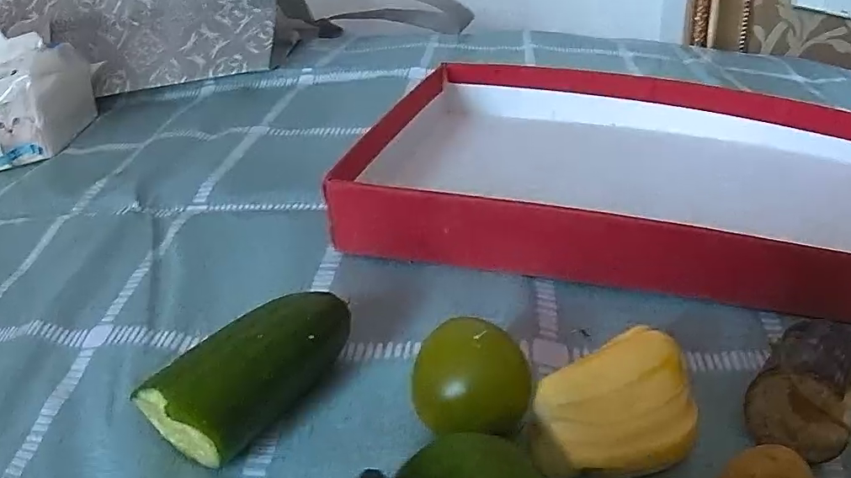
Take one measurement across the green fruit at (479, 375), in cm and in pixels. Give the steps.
Actual size: about 3.3 cm
Edges: (412, 375), (531, 376)
Size in pixels = sqrt((531 - 412)^2 + (376 - 375)^2) = 119 px
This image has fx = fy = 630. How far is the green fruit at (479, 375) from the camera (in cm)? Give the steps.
Depth = focal length * actual size / size in pixels = 630 * 3.3 / 119 = 17.5 cm
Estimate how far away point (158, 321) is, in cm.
22.7
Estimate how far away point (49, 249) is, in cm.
27.3
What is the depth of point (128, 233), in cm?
28.0
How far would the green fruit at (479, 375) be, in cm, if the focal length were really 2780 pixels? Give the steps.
Depth = focal length * actual size / size in pixels = 2780 * 3.3 / 119 = 77.1 cm
